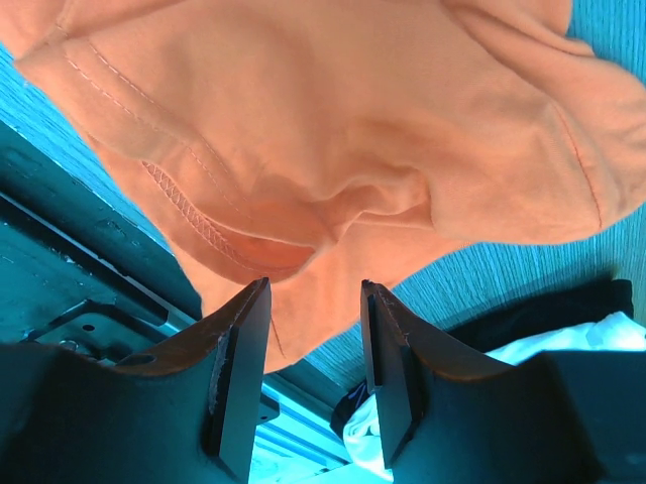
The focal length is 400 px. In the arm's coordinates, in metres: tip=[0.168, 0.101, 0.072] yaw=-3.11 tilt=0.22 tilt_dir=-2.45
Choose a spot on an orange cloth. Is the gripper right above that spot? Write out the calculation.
Orange cloth: pixel (319, 146)
Going straight down, the gripper lands at: (305, 233)
Offset right in the image ≈ 0.008 m
Offset up in the image ≈ 0.036 m
Image right, in the arm's axes = (cos(yaw), sin(yaw)) = (cos(-3.11), sin(-3.11)) = (-1.000, -0.032)
Image up, in the arm's axes = (-sin(yaw), cos(yaw)) = (0.032, -1.000)
Move = offset right × image right + offset up × image up = 0.008 × (-1.000, -0.032) + 0.036 × (0.032, -1.000) = (-0.007, -0.036) m
Target = tip + move = (0.168, 0.101) + (-0.007, -0.036) = (0.161, 0.065) m
Distance to move = √((-0.007)² + (-0.036)²) = 0.037 m
Lined up (within 0.02 m)? 0.037 ≥ 0.02, so no
